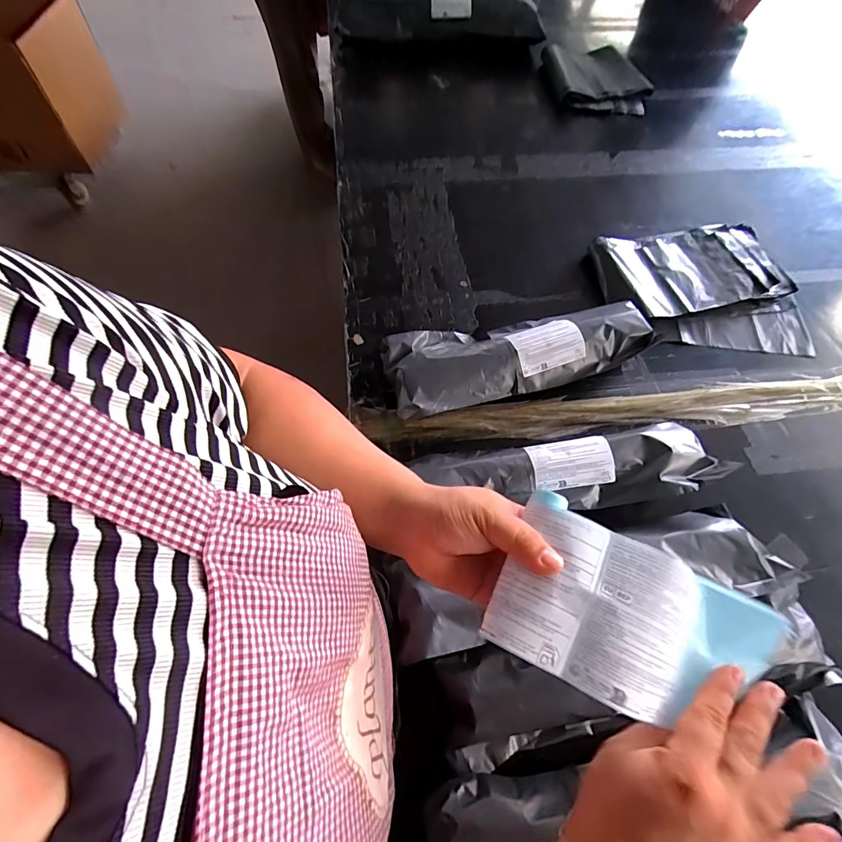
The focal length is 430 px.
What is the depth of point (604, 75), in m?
1.079
